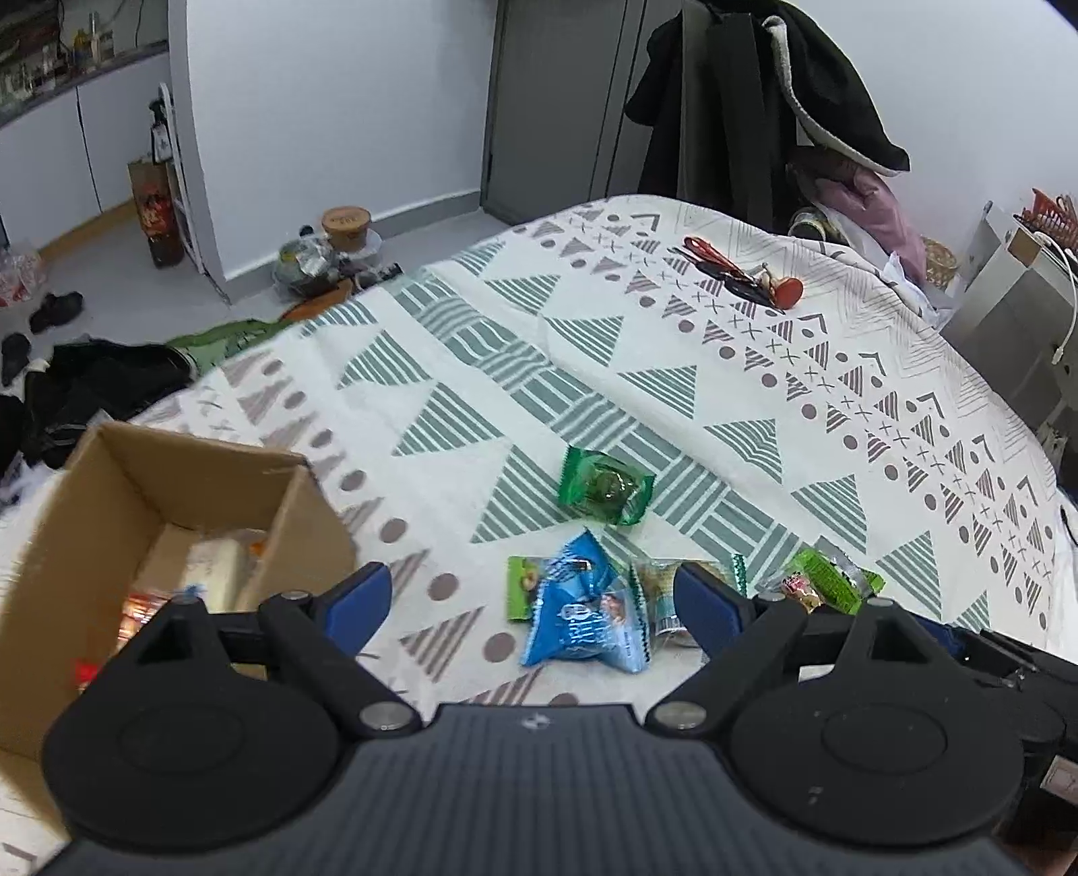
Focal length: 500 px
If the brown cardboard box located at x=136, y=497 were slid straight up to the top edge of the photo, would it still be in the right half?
No.
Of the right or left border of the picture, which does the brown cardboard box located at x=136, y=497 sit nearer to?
Left.
